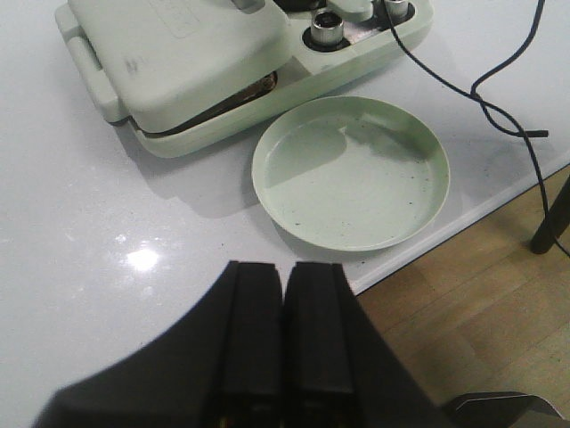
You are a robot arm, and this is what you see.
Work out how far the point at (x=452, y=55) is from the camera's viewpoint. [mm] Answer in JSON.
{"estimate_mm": 524}
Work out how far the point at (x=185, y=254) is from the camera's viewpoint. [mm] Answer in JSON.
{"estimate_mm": 395}
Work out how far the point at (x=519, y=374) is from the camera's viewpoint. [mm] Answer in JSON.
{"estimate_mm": 1033}
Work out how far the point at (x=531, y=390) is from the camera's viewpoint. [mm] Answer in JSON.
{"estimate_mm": 1009}
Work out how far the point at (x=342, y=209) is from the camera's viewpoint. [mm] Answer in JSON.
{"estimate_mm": 406}
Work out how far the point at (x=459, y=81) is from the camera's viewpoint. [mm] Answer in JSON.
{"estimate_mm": 499}
